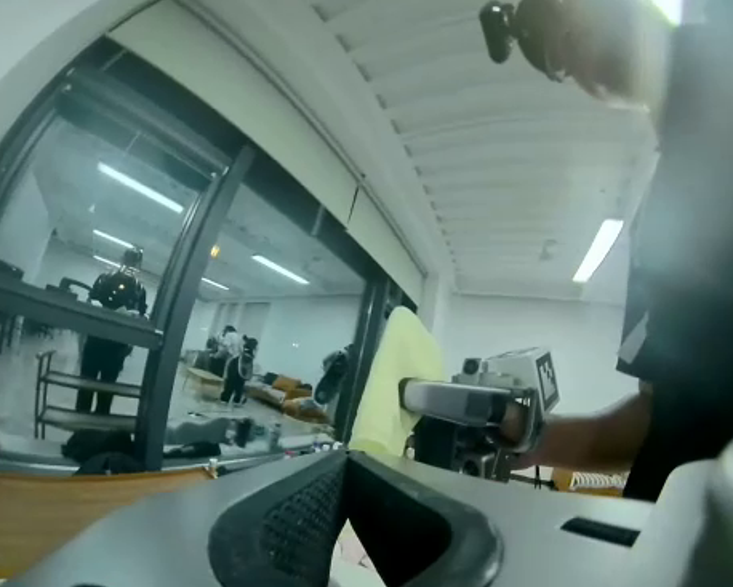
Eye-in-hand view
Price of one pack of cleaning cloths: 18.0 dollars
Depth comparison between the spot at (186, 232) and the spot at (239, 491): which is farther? the spot at (186, 232)
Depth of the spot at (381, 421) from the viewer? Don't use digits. fourteen centimetres
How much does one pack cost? One pack costs 18.0 dollars.
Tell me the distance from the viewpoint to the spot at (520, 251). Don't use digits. two hundred seventy-two centimetres
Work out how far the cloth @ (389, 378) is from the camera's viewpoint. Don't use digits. sixteen centimetres
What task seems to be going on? Someone seems to be handling a pale yellow cloth with hand-held grippers.
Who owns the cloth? Can't tell from the photo.
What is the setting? It is an indoor room with white walls, ceiling lights and large dark-framed glass panes.
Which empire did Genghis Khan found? The Mongol Empire.
